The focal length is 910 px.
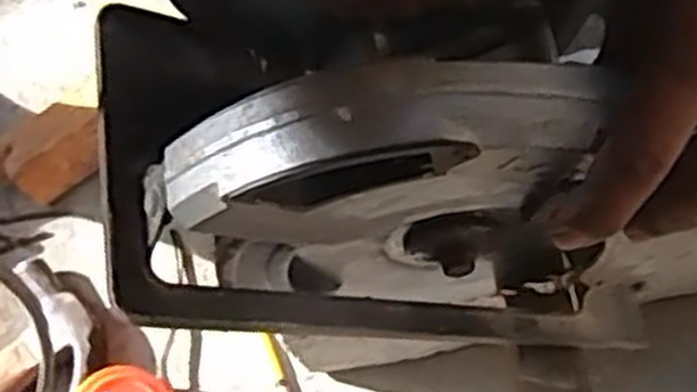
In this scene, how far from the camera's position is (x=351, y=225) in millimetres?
334

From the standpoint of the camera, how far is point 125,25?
395 millimetres

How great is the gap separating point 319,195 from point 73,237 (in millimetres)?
543

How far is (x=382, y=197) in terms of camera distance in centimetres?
31.7

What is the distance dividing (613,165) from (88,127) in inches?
21.83

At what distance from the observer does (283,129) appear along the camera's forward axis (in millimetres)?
301

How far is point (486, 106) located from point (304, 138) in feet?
0.19

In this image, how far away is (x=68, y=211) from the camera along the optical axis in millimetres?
783

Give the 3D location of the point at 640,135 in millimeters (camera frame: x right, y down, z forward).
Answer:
(95, -20, 288)

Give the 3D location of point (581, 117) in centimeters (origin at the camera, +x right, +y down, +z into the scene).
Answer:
(7.8, -2.6, 29.8)

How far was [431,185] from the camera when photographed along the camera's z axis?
31.1cm

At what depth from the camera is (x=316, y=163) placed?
0.977ft

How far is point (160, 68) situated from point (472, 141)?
16.4 cm

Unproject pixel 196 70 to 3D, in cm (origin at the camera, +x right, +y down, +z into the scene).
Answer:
(-6.2, -5.2, 40.7)

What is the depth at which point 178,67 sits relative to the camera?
0.40m

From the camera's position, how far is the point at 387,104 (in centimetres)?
29.5
